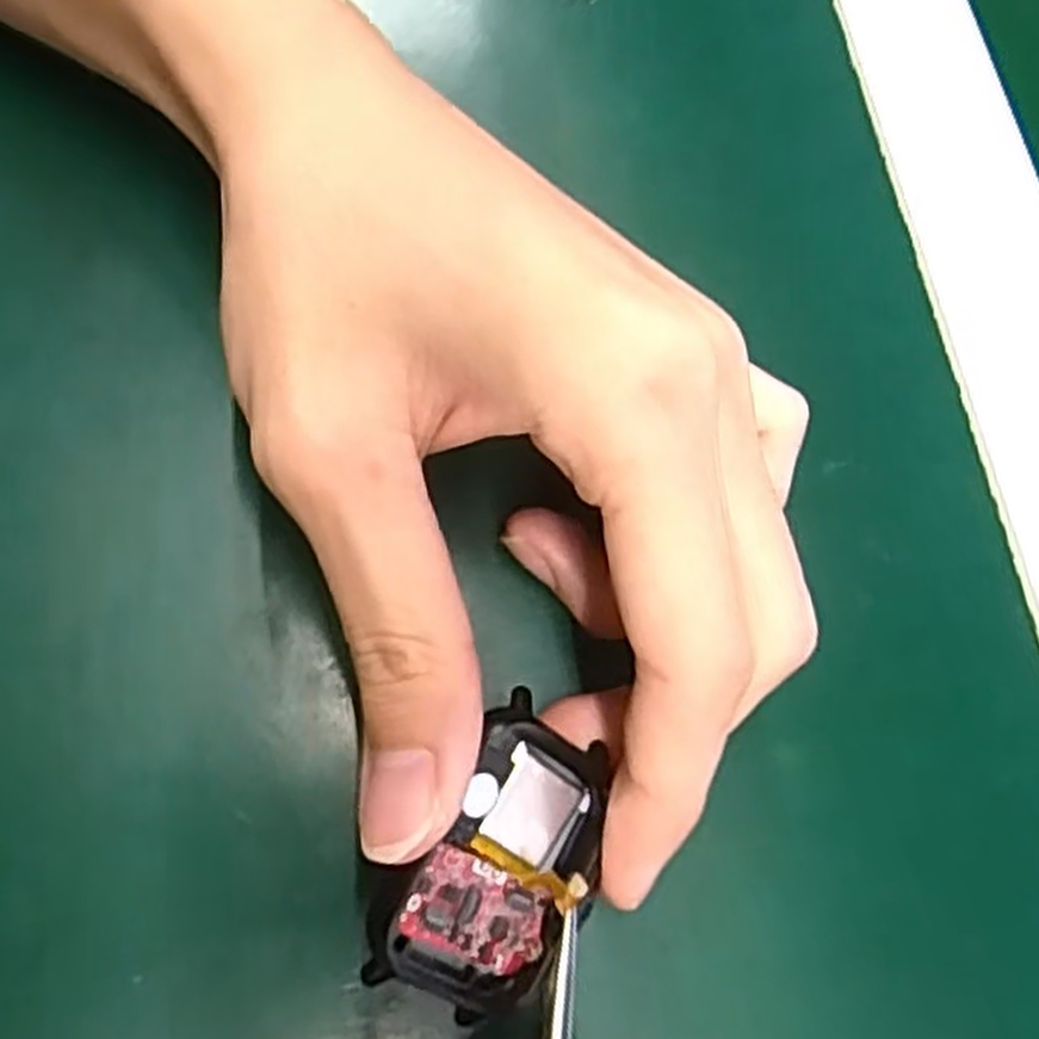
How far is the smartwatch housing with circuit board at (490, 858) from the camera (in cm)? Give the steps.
Edges: (541, 718), (369, 987)
Physical size ≈ 5.3 cm
Size in pixels = √((541 − 369)² + (987 − 718)²) = 319 px
Focal length ≈ 950 px
Depth = focal length × physical size ÷ size in pixels = 950 × 5.3 ÷ 319 = 15.8 cm
